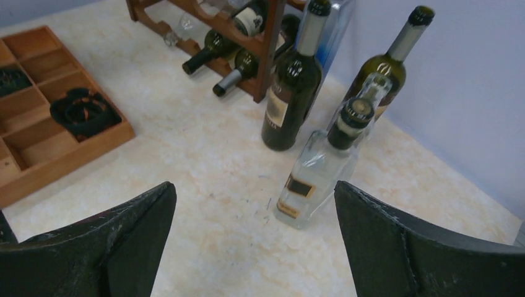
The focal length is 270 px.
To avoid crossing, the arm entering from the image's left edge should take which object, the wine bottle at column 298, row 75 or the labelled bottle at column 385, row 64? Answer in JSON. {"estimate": "the wine bottle"}
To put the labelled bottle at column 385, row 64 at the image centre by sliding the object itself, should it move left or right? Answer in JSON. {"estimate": "left"}
